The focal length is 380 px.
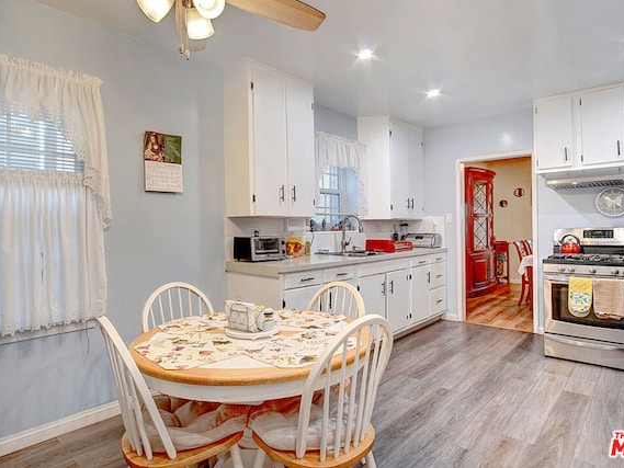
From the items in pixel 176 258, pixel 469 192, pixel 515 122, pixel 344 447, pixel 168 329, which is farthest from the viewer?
pixel 469 192

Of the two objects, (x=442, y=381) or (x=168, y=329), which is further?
(x=442, y=381)

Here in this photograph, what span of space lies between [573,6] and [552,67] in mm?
991

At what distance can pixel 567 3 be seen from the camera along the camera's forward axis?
2239 mm

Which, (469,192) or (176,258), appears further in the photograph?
(469,192)

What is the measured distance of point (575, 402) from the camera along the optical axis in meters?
2.57

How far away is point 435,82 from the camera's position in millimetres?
3445

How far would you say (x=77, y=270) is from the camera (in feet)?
7.47

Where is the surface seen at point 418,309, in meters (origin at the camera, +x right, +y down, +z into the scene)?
(1.18, 0.84, 4.25)

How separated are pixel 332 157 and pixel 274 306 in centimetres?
192

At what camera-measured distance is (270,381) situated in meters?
1.26

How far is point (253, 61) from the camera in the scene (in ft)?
9.71

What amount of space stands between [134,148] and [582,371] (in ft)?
12.7

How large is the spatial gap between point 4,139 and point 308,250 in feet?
8.20

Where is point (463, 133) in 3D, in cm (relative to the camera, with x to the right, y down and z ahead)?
(186, -124, 471)

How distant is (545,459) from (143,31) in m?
3.41

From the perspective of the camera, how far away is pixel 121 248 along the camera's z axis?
250 cm

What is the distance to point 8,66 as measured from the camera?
204cm

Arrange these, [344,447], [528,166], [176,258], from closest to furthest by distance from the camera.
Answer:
[344,447], [176,258], [528,166]

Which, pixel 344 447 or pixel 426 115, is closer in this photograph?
pixel 344 447

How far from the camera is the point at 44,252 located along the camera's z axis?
2.15 metres

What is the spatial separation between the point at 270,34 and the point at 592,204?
137 inches

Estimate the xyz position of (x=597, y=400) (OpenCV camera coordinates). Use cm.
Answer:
(194, 113, 259)
